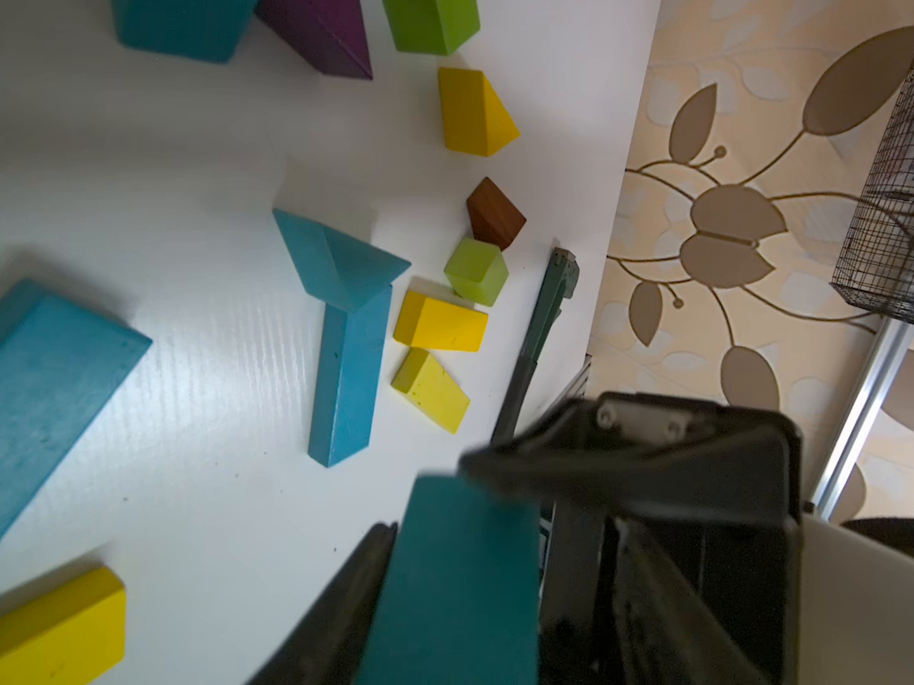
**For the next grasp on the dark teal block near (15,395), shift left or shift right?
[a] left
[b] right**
[a] left

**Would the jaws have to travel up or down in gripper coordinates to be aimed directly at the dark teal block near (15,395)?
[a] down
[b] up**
[b] up

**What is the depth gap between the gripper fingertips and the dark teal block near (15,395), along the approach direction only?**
22 mm

